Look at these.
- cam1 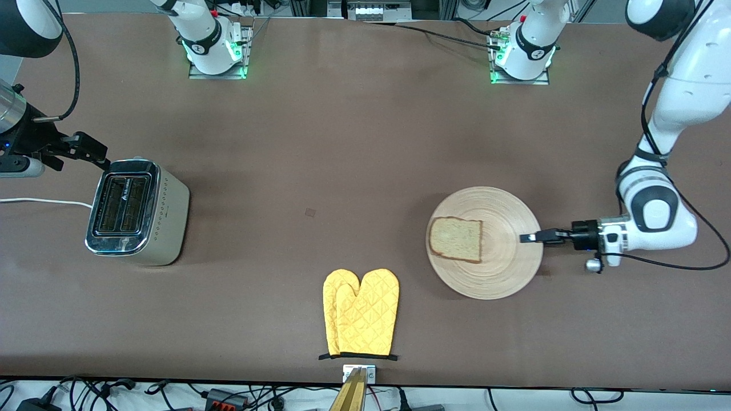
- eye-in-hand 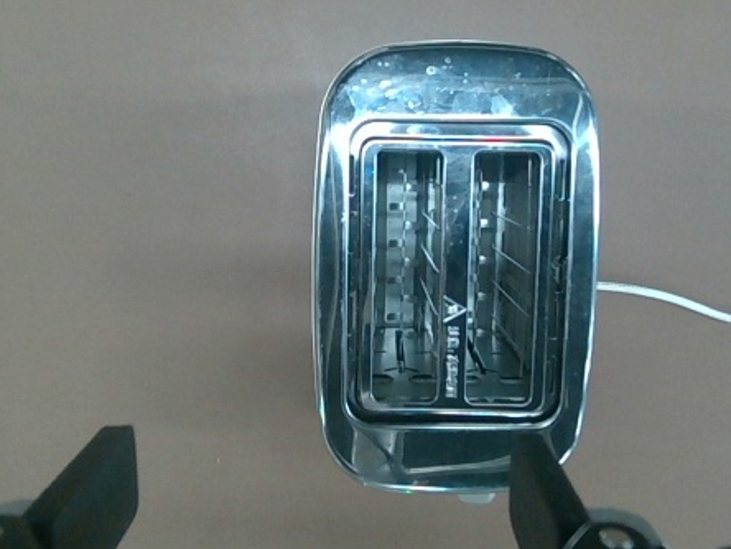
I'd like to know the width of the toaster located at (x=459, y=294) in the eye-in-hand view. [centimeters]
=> About 15.4 centimetres.
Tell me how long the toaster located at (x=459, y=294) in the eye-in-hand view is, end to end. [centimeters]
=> 24.8 centimetres, roughly.
